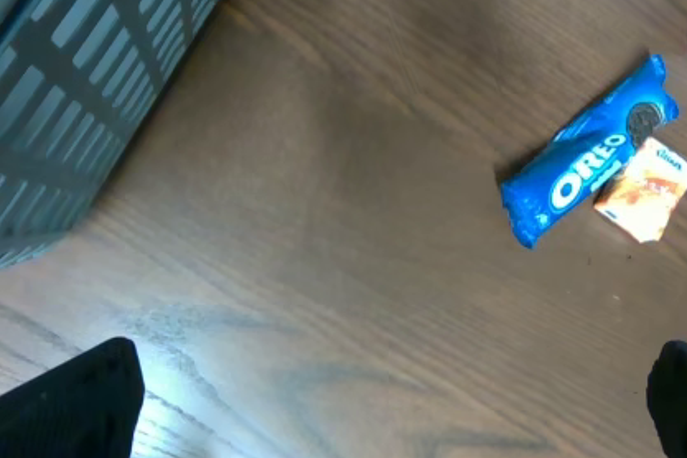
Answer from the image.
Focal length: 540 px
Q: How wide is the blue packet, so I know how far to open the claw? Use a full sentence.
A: The real width of the blue packet is roughly 5.4 centimetres.
